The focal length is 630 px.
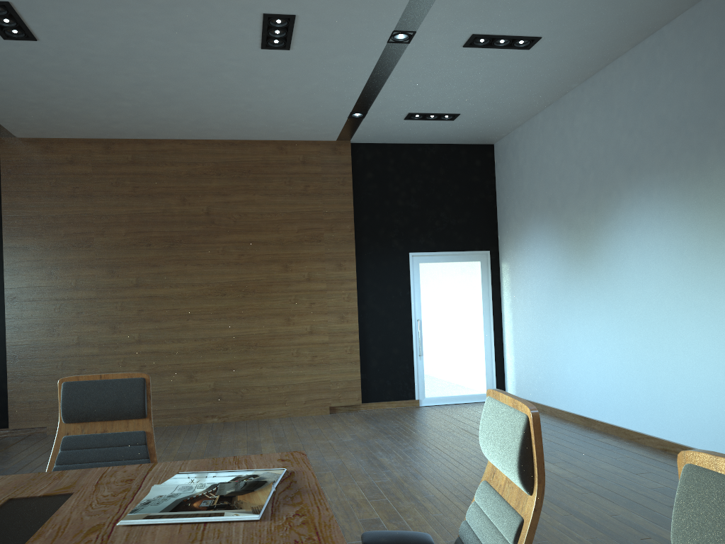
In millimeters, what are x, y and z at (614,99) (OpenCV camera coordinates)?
(2482, -1986, 6184)

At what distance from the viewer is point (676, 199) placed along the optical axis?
17.6 feet

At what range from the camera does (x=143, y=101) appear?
6736 mm

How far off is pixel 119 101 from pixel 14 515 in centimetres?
580

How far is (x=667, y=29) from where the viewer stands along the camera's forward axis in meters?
5.39

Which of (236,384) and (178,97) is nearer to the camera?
(178,97)

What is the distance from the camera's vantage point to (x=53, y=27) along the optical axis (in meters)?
4.98

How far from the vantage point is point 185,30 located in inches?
201

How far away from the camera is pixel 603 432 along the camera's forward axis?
652cm

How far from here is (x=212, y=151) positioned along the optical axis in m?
8.27

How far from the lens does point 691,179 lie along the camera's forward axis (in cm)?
517

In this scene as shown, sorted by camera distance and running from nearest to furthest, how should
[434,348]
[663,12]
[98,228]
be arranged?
[663,12]
[98,228]
[434,348]

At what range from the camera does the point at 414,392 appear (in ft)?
28.8

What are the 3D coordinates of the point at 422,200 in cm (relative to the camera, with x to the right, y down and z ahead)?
(85, -142, 889)

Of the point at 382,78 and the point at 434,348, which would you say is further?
the point at 434,348

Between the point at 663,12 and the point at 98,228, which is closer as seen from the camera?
the point at 663,12

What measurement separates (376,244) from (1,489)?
690cm

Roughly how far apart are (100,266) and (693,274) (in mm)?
6681

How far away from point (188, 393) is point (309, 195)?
3064 mm

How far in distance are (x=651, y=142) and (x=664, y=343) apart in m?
1.81

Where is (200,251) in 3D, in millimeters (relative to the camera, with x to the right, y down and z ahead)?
(-2117, -643, 8207)

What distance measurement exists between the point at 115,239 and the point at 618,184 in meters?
5.97

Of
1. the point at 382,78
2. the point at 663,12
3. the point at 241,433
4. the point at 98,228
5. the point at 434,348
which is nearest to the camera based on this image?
the point at 663,12
